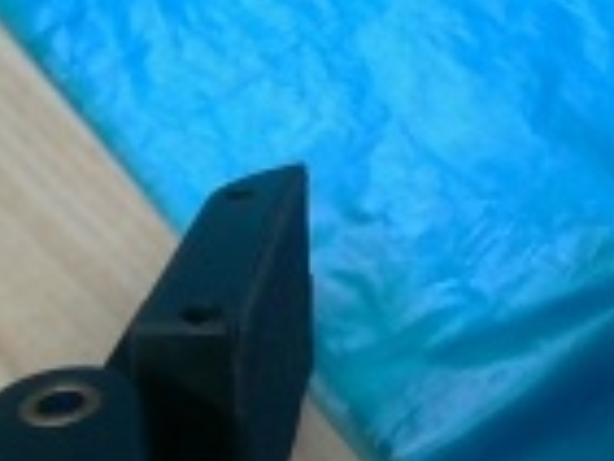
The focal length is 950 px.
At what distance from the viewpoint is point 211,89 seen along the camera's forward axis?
0.122 m

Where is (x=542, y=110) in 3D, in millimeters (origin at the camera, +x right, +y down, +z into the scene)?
(30, -15, 119)

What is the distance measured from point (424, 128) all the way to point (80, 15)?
0.048m

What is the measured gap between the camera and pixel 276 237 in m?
0.083

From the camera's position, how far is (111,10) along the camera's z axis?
0.127m

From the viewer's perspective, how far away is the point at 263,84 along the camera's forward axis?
12.2cm

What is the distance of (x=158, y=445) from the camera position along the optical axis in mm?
72

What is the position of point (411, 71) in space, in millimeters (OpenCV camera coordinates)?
(14, -21, 122)

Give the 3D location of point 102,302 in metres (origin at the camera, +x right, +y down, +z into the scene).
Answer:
(-0.024, 0.008, 0.114)

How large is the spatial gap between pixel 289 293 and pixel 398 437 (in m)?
0.030

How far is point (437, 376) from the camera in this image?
10.9cm

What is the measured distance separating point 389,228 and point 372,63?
23mm

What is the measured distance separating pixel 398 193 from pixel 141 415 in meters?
0.057

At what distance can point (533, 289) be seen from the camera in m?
0.112

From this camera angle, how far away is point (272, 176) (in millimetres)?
103

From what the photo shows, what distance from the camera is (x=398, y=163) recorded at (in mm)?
118
